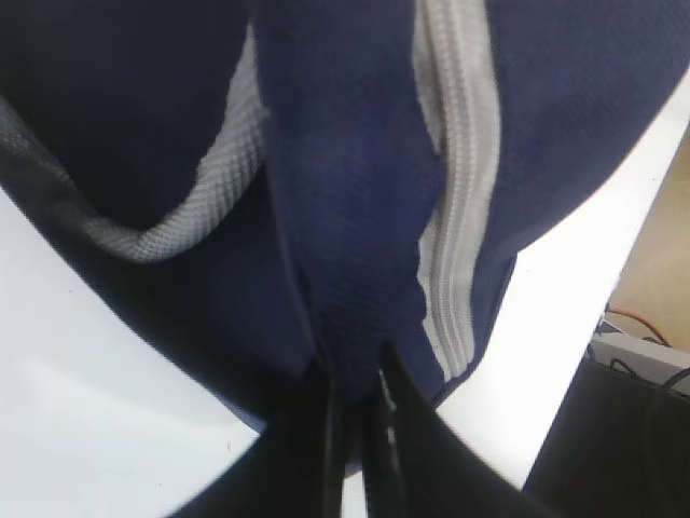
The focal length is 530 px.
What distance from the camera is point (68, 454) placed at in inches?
10.87

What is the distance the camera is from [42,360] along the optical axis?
0.927 feet

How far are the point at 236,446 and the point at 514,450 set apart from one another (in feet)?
0.511

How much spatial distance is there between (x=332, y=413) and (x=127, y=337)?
0.233 metres

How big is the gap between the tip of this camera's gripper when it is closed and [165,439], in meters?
0.202

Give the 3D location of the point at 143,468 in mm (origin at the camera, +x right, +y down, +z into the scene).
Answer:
(-105, 119, 279)

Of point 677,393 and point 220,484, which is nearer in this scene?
point 220,484

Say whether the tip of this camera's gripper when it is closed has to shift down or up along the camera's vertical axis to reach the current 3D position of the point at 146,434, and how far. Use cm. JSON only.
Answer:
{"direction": "down", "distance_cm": 6.6}

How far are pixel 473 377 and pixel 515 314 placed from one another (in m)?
0.045

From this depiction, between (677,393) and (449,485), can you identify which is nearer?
(449,485)

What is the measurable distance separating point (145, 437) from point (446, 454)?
0.250 metres

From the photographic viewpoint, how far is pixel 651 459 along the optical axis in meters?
0.613

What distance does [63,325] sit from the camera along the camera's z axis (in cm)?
28.7

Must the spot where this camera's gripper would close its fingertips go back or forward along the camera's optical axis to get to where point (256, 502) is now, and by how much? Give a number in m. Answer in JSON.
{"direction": "back", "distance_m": 0.058}

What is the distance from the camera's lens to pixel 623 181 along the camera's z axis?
338 mm

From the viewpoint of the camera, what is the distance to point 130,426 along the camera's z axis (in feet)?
0.924

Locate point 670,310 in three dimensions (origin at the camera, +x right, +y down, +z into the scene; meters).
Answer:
(0.677, 0.143, 1.115)

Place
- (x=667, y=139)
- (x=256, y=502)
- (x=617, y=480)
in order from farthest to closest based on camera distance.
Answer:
1. (x=617, y=480)
2. (x=667, y=139)
3. (x=256, y=502)

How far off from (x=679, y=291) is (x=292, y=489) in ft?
4.183

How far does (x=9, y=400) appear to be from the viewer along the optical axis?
27.7 centimetres

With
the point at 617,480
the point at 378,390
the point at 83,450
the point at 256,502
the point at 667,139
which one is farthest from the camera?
the point at 617,480

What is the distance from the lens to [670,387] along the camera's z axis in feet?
2.193

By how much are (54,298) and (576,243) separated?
303 mm

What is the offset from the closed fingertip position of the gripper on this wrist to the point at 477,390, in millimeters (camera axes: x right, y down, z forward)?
(73, 50, 187)

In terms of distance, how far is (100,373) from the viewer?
0.934ft

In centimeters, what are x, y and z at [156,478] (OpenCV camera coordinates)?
(-9.8, 12.4, 27.9)

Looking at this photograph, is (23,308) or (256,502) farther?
(23,308)
